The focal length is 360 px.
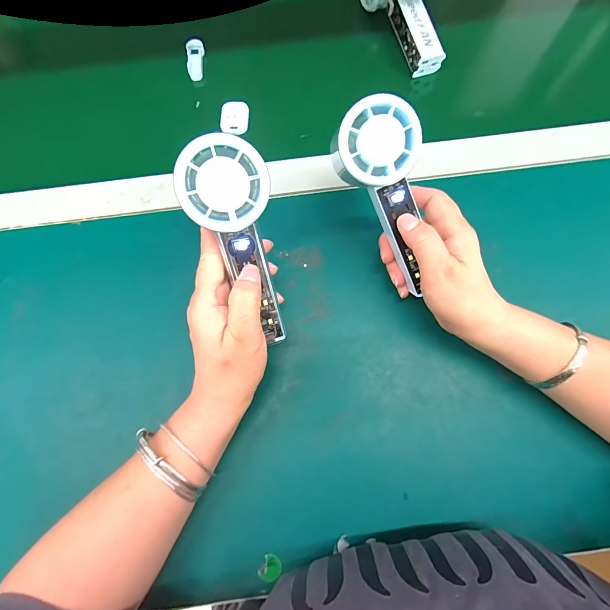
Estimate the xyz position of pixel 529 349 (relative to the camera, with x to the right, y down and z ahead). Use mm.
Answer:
(170, 33, 268)

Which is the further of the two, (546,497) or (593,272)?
(593,272)

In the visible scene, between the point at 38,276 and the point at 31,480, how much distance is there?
18.8cm

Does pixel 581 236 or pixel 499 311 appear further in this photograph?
pixel 581 236

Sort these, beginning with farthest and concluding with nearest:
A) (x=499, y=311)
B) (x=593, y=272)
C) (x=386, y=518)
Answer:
(x=593, y=272) → (x=386, y=518) → (x=499, y=311)

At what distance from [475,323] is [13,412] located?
15.87 inches

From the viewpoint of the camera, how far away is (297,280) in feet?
1.138

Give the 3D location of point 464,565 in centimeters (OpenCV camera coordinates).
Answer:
(9.6, 15.7, 21.4)

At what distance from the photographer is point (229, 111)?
39.2 cm

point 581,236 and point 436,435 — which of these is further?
point 581,236

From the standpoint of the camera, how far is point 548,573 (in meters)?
0.211

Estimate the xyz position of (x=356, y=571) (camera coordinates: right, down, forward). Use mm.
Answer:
(32, 168, 224)

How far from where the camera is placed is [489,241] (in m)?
0.377

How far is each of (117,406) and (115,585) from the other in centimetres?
13.6

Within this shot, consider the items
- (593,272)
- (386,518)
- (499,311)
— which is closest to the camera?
(499,311)

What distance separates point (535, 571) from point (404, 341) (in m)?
0.178

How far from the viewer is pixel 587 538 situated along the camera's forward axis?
29.0 cm

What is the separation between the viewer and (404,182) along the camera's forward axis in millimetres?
267

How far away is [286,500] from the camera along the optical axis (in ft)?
0.986

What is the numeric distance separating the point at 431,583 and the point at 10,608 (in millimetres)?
252

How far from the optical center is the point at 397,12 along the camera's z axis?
397 millimetres

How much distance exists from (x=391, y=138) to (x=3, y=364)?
0.390m

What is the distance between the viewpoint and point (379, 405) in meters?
0.319
